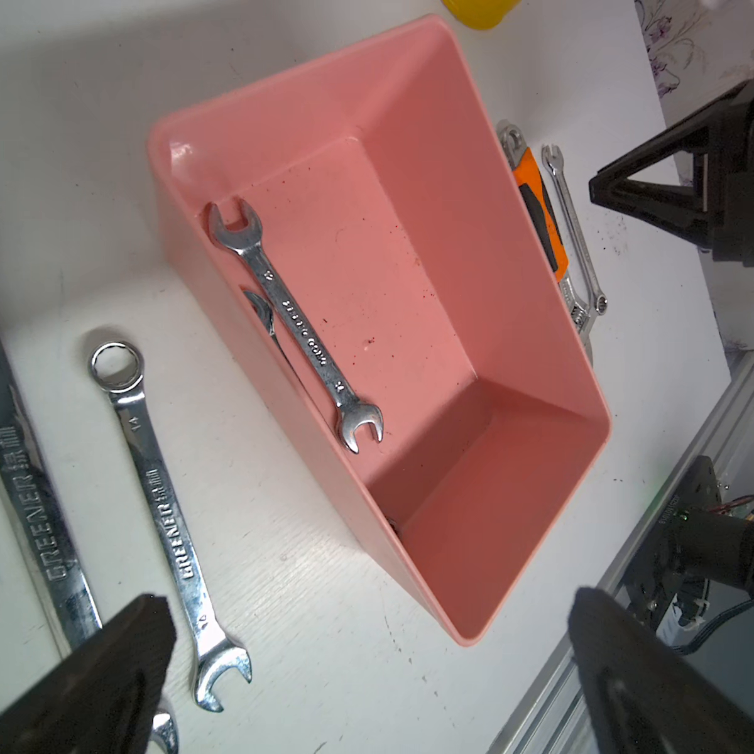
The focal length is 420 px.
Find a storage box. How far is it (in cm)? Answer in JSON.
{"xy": [354, 145], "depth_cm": 26.4}
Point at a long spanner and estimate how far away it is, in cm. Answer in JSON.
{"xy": [220, 655], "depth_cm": 21.0}
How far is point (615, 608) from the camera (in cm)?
8.3
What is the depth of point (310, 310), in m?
0.245
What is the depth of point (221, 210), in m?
0.221
